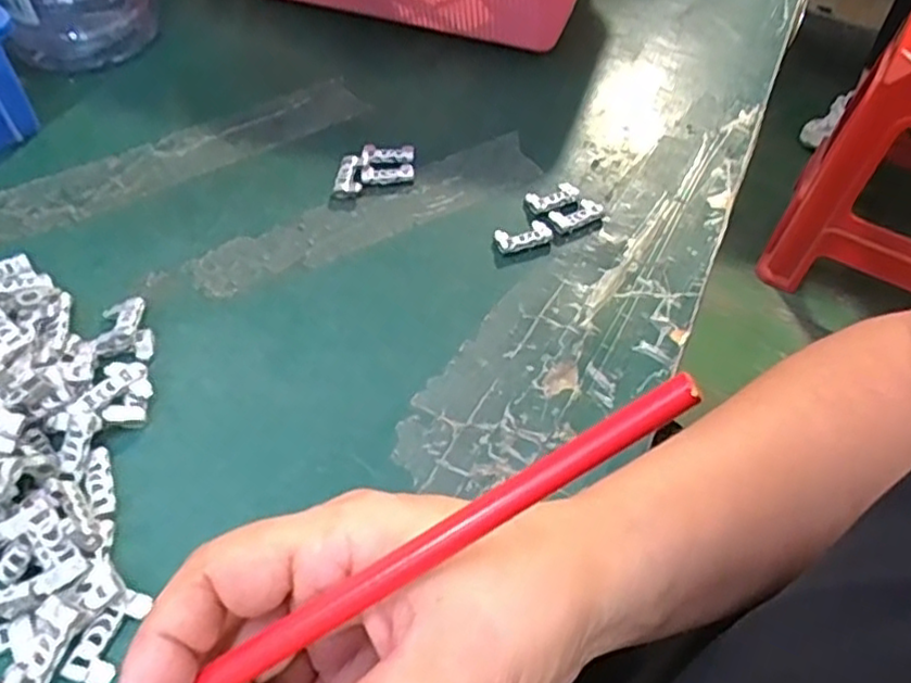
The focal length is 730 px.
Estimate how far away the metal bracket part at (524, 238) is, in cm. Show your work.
Opposite edges: (493, 245), (552, 231)
Actual size: about 3.3 cm
Size in the image = sqrt((552 - 493)^2 + (245 - 231)^2) = 61 px
Distance from the camera = focal length * actual size / size in the image = 730 * 3.3 / 61 = 39.5 cm
